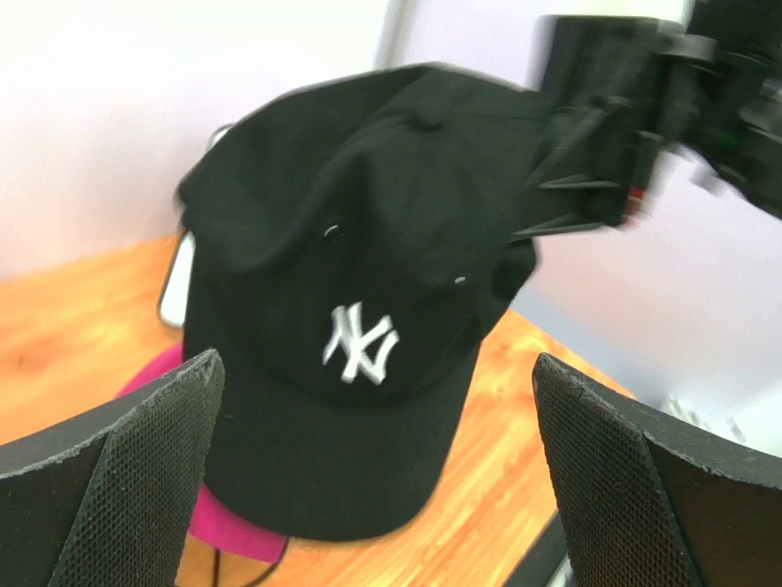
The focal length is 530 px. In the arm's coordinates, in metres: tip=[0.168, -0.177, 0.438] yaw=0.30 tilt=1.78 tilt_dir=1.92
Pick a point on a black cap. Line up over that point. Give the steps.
Black cap: pixel (362, 270)
Spot straight below the gripper: below the image
Offset right in the image ≈ -0.002 m
Offset up in the image ≈ 0.086 m
Image right, in the arm's axes = (cos(yaw), sin(yaw)) = (cos(0.30), sin(0.30)) = (0.955, 0.296)
Image up, in the arm's axes = (-sin(yaw), cos(yaw)) = (-0.296, 0.955)
Move = offset right × image right + offset up × image up = -0.002 × (0.955, 0.296) + 0.086 × (-0.296, 0.955) = (-0.027, 0.082) m
Goal = tip + move = (0.168, -0.177) + (-0.027, 0.082) = (0.141, -0.095) m
Length of the move = √((-0.027)² + 0.082²) = 0.086 m
Lined up before the move (within 0.02 m)? 0.086 ≥ 0.02, so no
